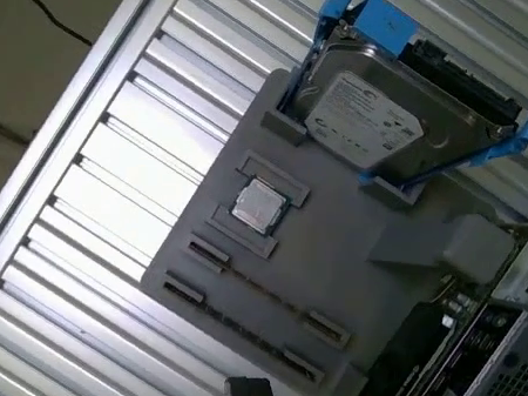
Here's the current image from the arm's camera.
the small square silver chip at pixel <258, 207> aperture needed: 3.6 centimetres.
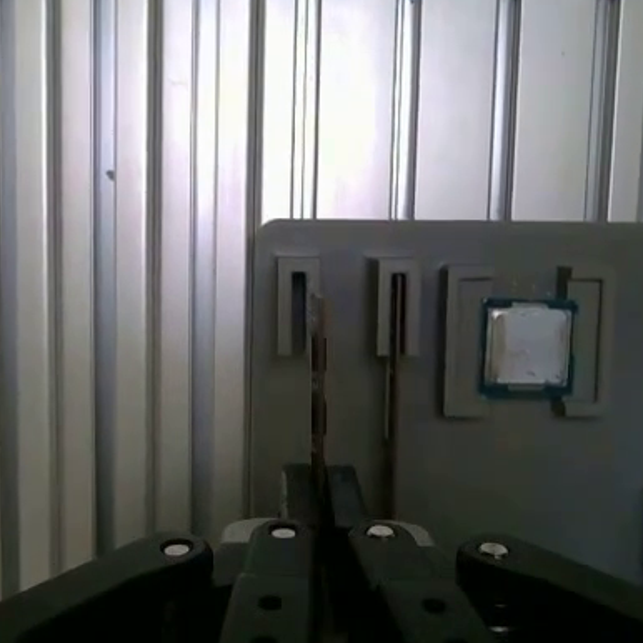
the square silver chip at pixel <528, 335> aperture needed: 3.2 centimetres.
